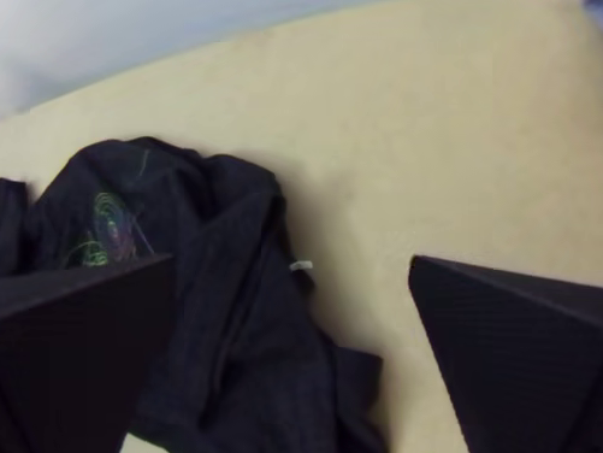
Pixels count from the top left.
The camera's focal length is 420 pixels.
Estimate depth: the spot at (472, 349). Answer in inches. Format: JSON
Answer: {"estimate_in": 3.2}
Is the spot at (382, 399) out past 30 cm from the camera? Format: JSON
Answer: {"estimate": false}
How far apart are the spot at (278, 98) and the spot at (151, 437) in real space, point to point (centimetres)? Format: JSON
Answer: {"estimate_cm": 30.5}
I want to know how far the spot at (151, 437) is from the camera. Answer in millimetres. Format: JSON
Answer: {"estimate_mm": 286}
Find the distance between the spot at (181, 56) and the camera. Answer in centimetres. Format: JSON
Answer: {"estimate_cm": 41.7}
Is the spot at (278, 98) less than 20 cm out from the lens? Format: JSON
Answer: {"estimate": false}
